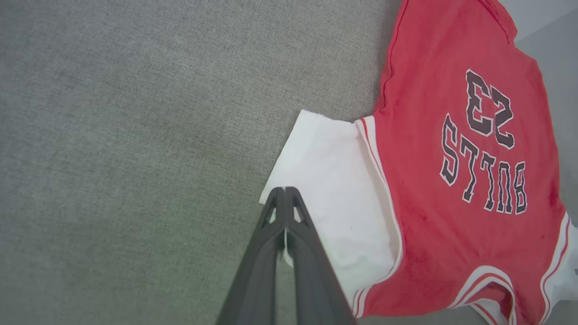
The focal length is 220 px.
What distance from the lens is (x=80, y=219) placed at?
4.83 inches

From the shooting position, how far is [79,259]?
120mm

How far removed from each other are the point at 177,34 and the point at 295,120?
0.339 feet

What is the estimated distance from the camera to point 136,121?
137mm

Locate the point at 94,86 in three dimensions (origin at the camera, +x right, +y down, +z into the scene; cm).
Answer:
(-11.9, -4.2, 13.3)

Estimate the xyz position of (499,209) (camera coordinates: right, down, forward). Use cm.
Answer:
(22.4, 5.8, 22.6)

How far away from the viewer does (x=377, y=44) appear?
21.2 cm

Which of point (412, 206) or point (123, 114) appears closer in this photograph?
point (123, 114)

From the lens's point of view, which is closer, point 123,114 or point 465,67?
point 123,114

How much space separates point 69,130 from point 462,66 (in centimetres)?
36.0

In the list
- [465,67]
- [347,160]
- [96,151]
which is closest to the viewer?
[96,151]

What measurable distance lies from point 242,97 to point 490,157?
0.875 feet

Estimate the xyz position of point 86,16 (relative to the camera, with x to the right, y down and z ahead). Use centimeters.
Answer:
(-13.5, -9.3, 14.0)

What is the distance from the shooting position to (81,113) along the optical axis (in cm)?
12.9

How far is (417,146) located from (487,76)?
17.5cm

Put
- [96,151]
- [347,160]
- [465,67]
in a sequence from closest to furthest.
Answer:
[96,151], [347,160], [465,67]

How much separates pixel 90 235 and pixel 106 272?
2.4cm

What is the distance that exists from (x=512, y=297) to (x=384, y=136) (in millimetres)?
223

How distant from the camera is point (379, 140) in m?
0.177

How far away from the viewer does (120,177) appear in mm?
130

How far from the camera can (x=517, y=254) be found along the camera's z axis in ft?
0.738

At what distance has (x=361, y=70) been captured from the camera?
0.648ft

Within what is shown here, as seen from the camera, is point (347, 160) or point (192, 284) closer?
point (192, 284)
